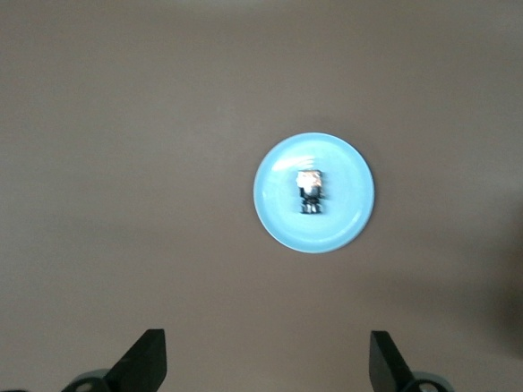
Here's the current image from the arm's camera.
Input: side-to-side offset of the blue plate at column 347, row 200 from fingertips
Output: 99 millimetres to the right.
Input: How far away along the pointing direction is the blue plate at column 347, row 200 from the gripper fingertips?
Output: ~379 millimetres.
Input: How far should the fingers shift up or down, in the wrist frame, to be in line with the blue plate at column 347, row 200?
Output: 57 millimetres up.
